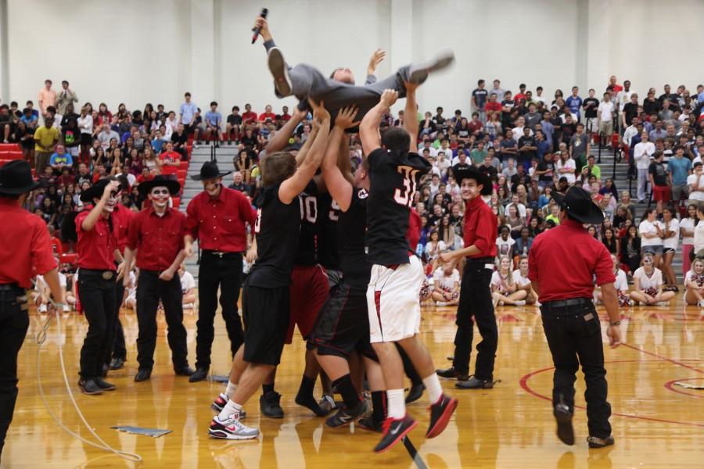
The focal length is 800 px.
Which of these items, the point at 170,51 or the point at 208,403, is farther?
the point at 170,51

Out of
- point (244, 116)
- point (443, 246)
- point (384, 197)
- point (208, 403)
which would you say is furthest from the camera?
point (244, 116)

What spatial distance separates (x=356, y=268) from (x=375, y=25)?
69.3 ft

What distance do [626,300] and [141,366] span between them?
30.5 feet

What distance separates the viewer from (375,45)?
25.7 meters

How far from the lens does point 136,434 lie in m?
5.94

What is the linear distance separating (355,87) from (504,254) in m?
10.2

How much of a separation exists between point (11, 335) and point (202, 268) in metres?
2.79

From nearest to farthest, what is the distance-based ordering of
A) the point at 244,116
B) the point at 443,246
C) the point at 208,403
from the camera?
the point at 208,403
the point at 443,246
the point at 244,116

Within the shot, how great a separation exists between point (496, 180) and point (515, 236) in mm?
2682

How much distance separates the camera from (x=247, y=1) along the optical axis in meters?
25.6

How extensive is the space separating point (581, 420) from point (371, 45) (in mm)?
20941

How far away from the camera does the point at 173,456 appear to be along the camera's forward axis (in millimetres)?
5383

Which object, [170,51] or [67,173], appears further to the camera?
[170,51]

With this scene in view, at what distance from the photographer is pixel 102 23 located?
82.3ft

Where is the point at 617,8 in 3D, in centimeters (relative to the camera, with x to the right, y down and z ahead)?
(862, -735, 2588)

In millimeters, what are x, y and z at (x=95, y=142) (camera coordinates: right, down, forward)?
(-7014, -2509, 21750)

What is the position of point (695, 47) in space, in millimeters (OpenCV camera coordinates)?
(11293, -6154, 26172)

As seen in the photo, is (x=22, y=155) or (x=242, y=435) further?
(x=22, y=155)

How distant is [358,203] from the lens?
5957mm

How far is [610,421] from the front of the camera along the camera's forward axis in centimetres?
625

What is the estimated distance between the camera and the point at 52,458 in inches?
213

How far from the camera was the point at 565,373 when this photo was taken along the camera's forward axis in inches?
222
